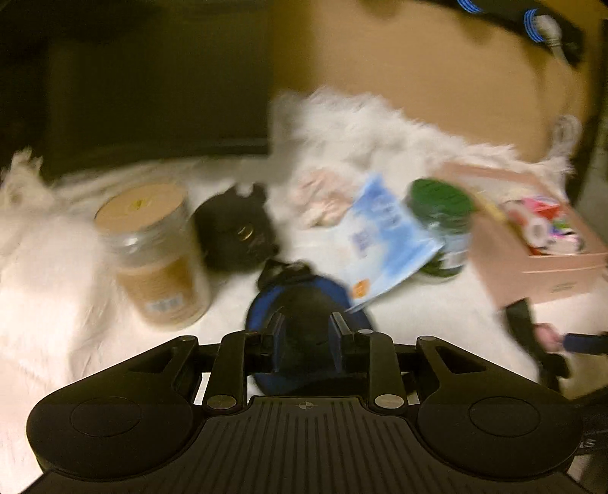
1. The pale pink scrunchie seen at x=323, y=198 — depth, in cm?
Estimated at 31.0 cm.
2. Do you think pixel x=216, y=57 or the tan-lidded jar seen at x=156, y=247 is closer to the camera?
Looks like the tan-lidded jar seen at x=156, y=247.
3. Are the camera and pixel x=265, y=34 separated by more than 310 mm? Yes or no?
No
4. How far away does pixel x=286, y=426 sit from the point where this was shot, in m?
About 0.053 m.
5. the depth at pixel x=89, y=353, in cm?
Looks like 18.0 cm.
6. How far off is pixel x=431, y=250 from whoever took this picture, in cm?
I'd estimate 20.2 cm.
